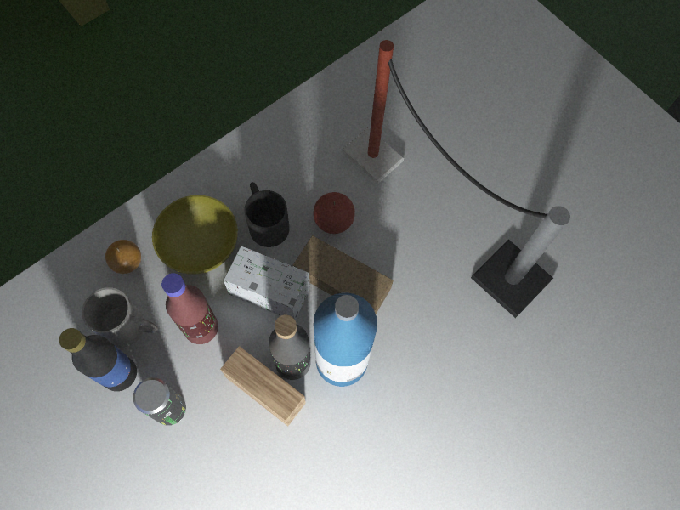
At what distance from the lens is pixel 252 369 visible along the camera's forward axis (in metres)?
1.070

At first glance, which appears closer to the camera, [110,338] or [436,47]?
[110,338]

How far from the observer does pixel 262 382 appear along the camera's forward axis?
1062mm

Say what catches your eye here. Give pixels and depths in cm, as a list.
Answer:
- box (342, 273): 115.7 cm
- mug (267, 215): 123.9 cm
- bottle (189, 309): 100.8 cm

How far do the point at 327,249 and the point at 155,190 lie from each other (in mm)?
350

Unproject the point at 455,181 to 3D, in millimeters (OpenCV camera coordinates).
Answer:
(216, -138, 1277)

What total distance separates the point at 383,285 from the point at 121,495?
1.760 feet

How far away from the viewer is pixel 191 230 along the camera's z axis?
1.225 meters

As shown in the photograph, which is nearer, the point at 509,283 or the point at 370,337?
the point at 370,337

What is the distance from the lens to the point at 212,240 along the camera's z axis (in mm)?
1219

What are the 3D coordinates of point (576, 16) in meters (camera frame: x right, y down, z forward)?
(0.814, -0.820, 2.334)

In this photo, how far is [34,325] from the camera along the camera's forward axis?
1.161 m

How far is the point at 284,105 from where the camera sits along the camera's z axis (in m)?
1.331

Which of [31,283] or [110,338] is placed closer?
[110,338]

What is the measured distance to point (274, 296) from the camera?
1105 millimetres

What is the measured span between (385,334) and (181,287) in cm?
38.2

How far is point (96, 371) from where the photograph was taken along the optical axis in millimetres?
990

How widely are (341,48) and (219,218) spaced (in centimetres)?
123.8
